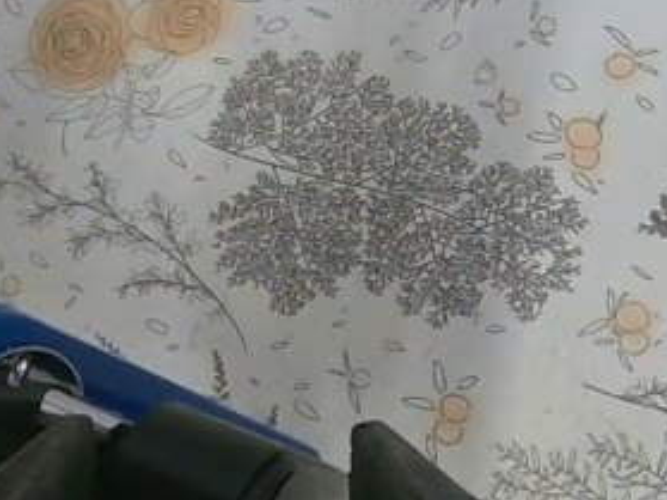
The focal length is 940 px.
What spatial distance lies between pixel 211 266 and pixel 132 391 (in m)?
0.15

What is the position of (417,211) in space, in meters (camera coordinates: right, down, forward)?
(0.027, -0.012, 0.314)

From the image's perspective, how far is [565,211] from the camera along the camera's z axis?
308mm

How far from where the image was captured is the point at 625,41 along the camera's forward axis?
313mm

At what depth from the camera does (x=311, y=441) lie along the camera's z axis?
30.9 centimetres

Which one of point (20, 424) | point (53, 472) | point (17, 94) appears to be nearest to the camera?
point (53, 472)

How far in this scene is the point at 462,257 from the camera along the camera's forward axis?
310 mm

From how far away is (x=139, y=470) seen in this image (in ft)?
0.44

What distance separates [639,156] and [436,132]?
63 millimetres

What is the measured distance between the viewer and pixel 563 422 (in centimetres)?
29.9

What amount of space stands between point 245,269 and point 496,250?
0.272 ft

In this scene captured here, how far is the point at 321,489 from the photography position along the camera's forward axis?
0.15m

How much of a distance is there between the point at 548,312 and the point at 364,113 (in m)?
0.09

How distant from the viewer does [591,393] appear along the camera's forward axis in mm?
299

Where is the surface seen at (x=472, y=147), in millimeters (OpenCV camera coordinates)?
(44, -33, 315)

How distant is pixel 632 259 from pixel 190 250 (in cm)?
14.3

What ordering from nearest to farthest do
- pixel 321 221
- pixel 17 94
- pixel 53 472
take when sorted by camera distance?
pixel 53 472
pixel 321 221
pixel 17 94

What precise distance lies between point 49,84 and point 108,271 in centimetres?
7.4

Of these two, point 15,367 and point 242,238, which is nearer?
point 15,367

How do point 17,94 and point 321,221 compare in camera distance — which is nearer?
point 321,221

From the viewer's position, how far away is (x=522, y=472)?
0.978 feet

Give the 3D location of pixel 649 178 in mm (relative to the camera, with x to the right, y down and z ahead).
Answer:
(97, -22, 306)

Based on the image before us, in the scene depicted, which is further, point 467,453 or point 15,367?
point 467,453
